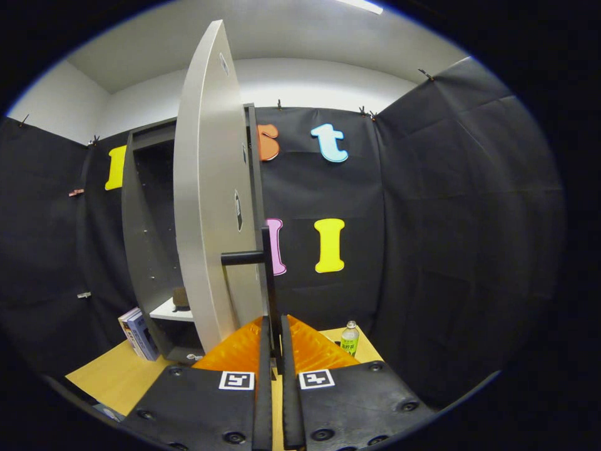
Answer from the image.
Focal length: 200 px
[request] the pale shelf seen at 170,311 or pixel 228,353 nearer to camera
[reply] pixel 228,353
[request] pixel 356,181 or pixel 165,239 nearer to camera
[reply] pixel 165,239
[request] I'd like the distance from the camera to pixel 115,136.
[reply] 27 inches
[request] how far away is pixel 315,175 from the camera in this shot
[reply] 39 inches
[request] Tell me the distance from the viewpoint to pixel 357,138.
[reply] 40 inches
[request] Tell me if pixel 353,172 is nearer to the camera than 50 inches. Return a boolean.
[reply] true
